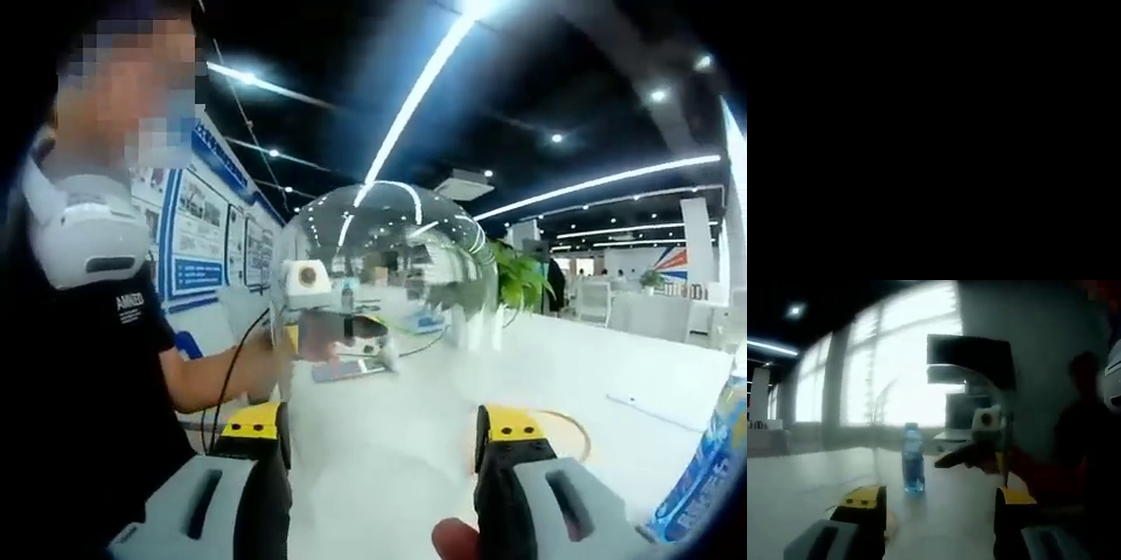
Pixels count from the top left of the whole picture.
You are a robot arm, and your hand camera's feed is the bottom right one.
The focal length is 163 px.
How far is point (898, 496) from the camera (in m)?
0.419
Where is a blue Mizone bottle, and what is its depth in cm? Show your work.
Location: (913, 459)
Opposite edges: (901, 458), (923, 457)
Size in pixels = sqrt((923 - 901)**2 + (458 - 457)**2) = 22 px
Physical size ~ 6.3 cm
Distance from the camera = focal length * physical size / size in pixels = 163 * 6.3 / 22 = 46.7 cm
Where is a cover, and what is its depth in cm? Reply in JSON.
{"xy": [936, 548], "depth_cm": 21.0}
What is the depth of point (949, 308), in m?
1.477
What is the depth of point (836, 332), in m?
2.290
